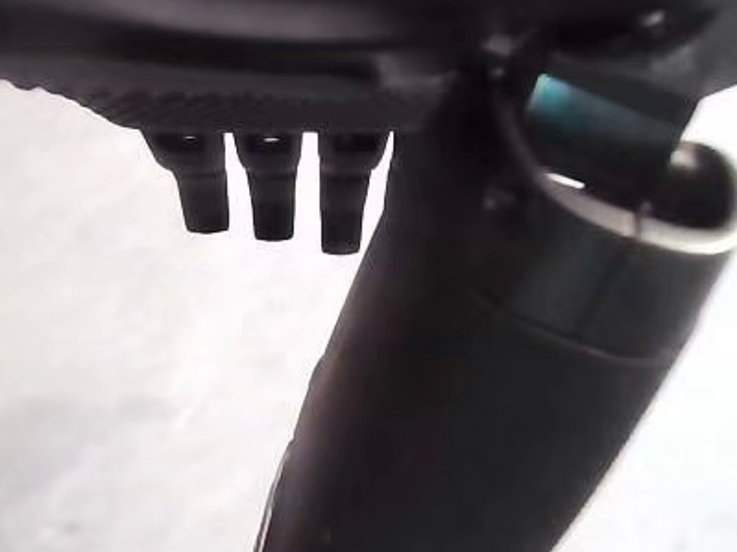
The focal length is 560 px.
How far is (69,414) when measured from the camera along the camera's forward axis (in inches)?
16.99

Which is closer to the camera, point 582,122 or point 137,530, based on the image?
point 582,122

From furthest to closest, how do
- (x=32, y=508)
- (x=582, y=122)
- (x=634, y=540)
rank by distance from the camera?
(x=32, y=508)
(x=634, y=540)
(x=582, y=122)

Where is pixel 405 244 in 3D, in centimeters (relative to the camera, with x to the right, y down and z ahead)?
(0.4, -0.3, 6.1)

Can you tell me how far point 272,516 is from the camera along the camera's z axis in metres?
0.09

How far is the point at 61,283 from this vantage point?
1.541ft

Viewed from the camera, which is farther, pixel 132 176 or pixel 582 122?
pixel 132 176

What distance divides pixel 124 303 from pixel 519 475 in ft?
1.46

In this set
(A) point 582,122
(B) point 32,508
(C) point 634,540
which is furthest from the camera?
(B) point 32,508

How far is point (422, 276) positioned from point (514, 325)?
1.0 cm

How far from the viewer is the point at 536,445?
60mm

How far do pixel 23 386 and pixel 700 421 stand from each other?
0.49m

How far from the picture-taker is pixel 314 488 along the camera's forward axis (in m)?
0.07

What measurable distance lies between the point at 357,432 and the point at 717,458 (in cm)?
34.8

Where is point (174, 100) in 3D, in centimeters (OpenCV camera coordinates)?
(-2.5, -2.3, 7.1)

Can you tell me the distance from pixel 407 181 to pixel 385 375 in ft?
0.07

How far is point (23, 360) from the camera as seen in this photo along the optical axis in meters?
0.46

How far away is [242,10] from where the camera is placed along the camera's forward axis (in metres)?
0.05

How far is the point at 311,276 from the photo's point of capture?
422mm

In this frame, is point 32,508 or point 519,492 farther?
point 32,508

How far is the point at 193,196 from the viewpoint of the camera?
0.582 ft

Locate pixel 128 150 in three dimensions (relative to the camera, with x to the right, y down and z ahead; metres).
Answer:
(-0.219, -0.115, 0.497)

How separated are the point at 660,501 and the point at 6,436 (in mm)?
468
